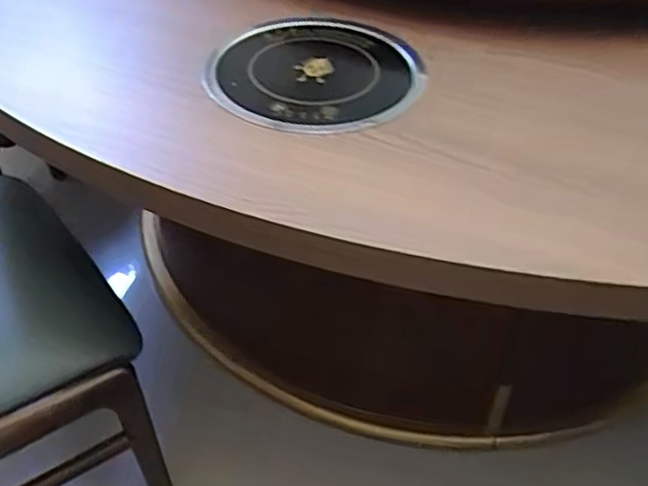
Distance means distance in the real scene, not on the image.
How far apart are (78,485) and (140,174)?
0.62 metres

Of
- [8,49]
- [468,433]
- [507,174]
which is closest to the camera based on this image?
[507,174]

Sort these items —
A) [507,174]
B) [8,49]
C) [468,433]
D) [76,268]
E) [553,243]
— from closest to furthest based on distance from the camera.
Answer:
[553,243]
[507,174]
[8,49]
[76,268]
[468,433]

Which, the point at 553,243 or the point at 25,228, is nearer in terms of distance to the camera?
the point at 553,243

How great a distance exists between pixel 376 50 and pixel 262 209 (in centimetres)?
28.3

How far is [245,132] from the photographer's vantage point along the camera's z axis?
566mm

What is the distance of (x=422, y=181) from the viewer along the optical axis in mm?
533

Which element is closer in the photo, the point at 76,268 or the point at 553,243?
the point at 553,243

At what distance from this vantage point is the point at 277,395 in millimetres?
1152

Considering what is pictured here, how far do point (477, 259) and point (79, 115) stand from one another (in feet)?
1.24

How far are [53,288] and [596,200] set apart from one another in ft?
2.12

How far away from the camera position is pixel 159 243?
4.352ft

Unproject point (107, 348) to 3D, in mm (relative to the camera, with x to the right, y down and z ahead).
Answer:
(-272, 133, 769)

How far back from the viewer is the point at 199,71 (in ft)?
2.00

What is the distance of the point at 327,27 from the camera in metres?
0.70

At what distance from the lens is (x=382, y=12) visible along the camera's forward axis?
751mm

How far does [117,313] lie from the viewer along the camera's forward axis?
2.676 feet

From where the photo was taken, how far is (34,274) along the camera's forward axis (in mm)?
817

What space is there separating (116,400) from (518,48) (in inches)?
24.04

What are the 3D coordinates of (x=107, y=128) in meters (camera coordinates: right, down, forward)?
(-0.195, -0.103, 0.556)

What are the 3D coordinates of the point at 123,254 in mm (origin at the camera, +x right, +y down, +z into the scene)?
(-431, 24, 1320)

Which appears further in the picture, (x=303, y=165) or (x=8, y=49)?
(x=8, y=49)

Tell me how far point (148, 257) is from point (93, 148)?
32.08 inches
